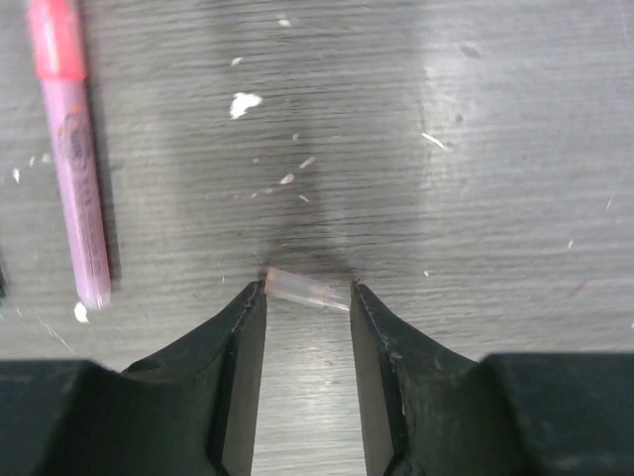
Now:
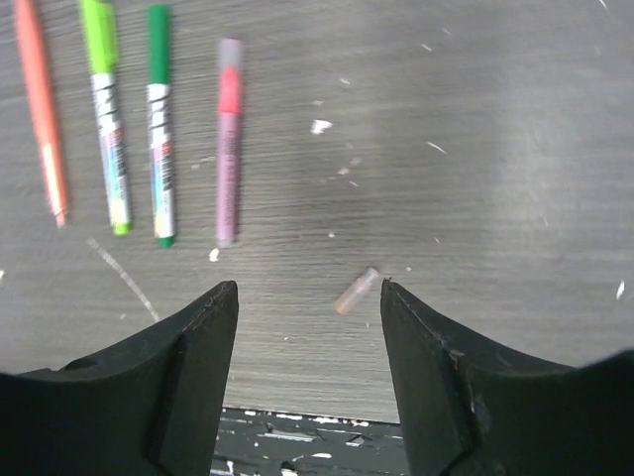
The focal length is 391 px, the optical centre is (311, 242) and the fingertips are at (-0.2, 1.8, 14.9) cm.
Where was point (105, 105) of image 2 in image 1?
out of view
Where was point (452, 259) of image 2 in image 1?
[444, 295]
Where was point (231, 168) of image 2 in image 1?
[82, 181]
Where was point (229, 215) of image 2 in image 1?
[95, 259]
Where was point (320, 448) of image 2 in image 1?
out of view
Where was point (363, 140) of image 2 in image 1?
[318, 128]
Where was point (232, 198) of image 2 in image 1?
[96, 232]
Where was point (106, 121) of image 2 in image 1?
out of view
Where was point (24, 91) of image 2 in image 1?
out of view
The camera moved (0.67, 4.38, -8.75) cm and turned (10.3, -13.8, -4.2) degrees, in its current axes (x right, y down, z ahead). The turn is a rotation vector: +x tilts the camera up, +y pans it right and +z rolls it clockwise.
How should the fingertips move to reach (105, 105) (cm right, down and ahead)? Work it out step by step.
In image 1: out of view, so can't triangulate
Depth by eye ≈ 23.9 cm
Right of the camera ≈ -12.8 cm
Down from the camera ≈ -8.5 cm
Offset = (right, down, depth) − fingertips = (-12.8, -8.5, 23.9) − (-0.2, 1.8, 14.9) = (-12.6, -10.3, 9.0) cm
Between the fingers? no
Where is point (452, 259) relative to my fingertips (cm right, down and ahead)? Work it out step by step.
In image 1: (444, 295)
Lens distortion: small
With the camera's turn undone = (444, 295) rotated by (-10.3, 13.8, 4.2) degrees = (563, 397)
Parallax in y = 397 − 259 = 138 px
Pixels from centre = 397 − 242 = 155 px
Depth = (focal length × move down − pixels from centre × move ahead) / parallax = (391 × 4.38 − 155 × (-8.75)) / 138 = (1712.58 − (-1356.25)) / 138 = 3068.83 / 138 = 22.2 cm
Right of the camera = (x − centre x) × depth / focal length = (452 − 311) × 22.2 / 391 = 8.0 cm
Down from the camera = (y − centre y) × depth / focal length = (259 − 242) × 22.2 / 391 = 1.0 cm
Offset = (right, down, depth) − fingertips = (8.0, 1.0, 22.2) − (-0.2, 1.8, 14.9) = (8.2, -0.8, 7.3) cm
Between the fingers? no
